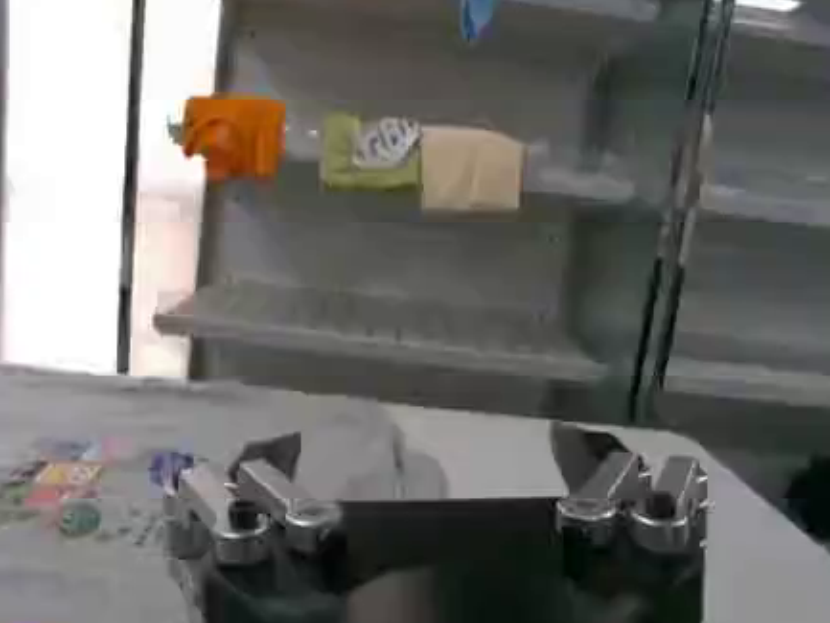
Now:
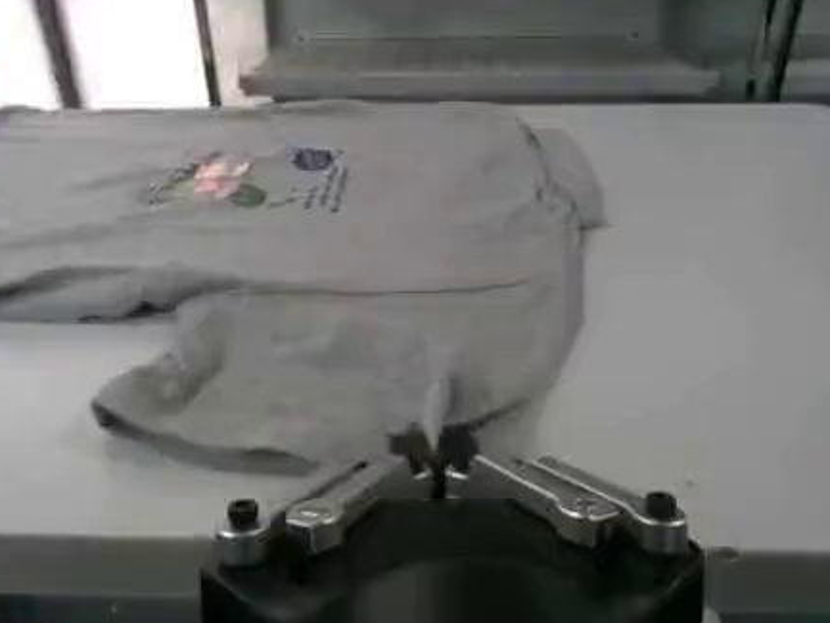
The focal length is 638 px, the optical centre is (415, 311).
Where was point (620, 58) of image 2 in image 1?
[521, 338]
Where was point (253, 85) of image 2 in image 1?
[169, 323]
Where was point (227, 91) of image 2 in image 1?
[140, 324]
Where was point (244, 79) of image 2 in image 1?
[159, 317]
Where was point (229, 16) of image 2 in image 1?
[165, 246]
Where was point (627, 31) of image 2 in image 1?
[532, 310]
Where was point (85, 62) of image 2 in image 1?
[11, 267]
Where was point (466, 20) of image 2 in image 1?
[387, 282]
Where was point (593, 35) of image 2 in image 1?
[501, 310]
